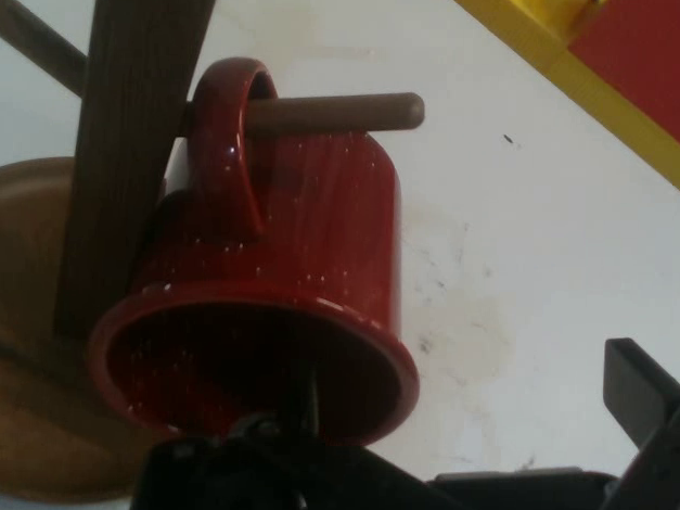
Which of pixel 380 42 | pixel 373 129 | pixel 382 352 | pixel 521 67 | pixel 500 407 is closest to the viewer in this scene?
pixel 373 129

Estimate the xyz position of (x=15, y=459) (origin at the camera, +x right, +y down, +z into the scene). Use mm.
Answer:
(-114, 72, 234)

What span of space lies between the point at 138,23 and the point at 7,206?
0.164 meters

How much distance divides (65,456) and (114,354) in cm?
6.5

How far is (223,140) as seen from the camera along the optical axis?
16.5 centimetres

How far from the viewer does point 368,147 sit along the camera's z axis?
0.726 ft

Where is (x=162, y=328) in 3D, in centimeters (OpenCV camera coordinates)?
(-6.3, 2.6, 23.4)

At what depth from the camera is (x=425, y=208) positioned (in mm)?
398

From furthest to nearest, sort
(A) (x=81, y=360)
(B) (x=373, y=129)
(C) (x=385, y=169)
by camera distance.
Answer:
(A) (x=81, y=360) → (C) (x=385, y=169) → (B) (x=373, y=129)

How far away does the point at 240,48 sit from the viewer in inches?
16.06

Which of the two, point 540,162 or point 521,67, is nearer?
point 540,162

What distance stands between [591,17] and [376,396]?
69.7cm

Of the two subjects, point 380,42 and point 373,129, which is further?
point 380,42

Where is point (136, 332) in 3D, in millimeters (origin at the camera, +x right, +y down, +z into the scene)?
(-67, 26, 219)

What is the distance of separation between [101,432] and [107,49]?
6.21 inches

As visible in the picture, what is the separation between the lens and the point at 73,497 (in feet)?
0.783

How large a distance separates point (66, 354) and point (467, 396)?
0.193 meters

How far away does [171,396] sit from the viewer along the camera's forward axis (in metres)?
0.232

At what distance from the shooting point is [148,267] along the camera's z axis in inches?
7.42

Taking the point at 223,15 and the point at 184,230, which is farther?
the point at 223,15

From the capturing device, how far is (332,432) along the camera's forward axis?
0.220 metres

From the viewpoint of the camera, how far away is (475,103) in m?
0.476

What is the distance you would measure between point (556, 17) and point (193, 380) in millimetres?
728
